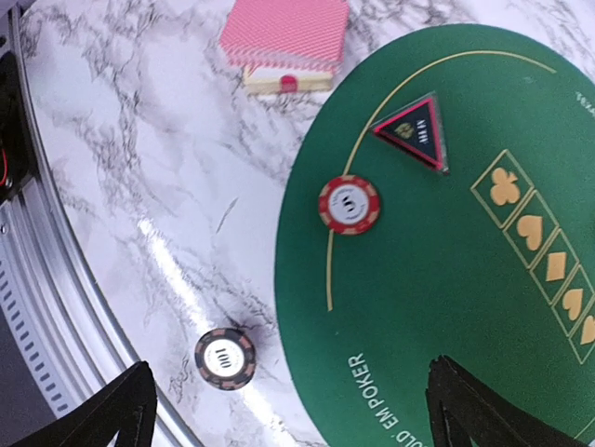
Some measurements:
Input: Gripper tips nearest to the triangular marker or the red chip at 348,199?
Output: red chip
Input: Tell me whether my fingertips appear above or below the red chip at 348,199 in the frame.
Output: Below.
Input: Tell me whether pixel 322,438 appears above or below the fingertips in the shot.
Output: Below.
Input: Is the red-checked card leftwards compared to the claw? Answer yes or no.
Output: Yes.
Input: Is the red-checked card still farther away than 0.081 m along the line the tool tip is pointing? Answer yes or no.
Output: Yes.
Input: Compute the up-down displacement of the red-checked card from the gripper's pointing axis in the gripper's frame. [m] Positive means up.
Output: 0.12
